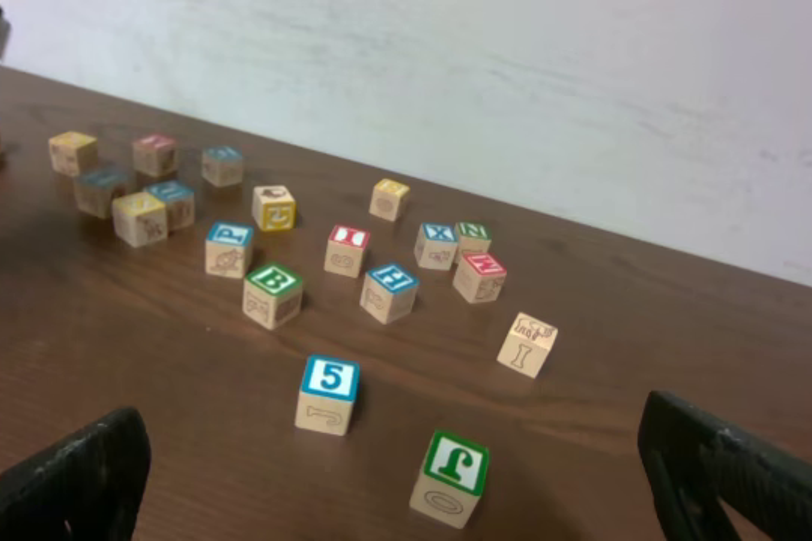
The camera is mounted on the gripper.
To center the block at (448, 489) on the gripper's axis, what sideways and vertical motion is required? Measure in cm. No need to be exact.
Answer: right 3 cm; down 12 cm
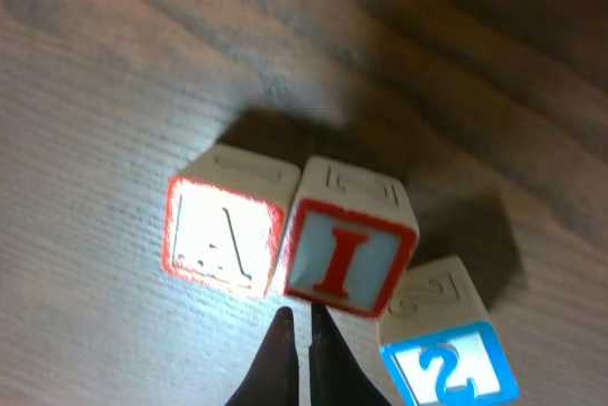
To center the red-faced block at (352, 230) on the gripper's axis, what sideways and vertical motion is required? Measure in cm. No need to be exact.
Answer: right 1 cm; up 3 cm
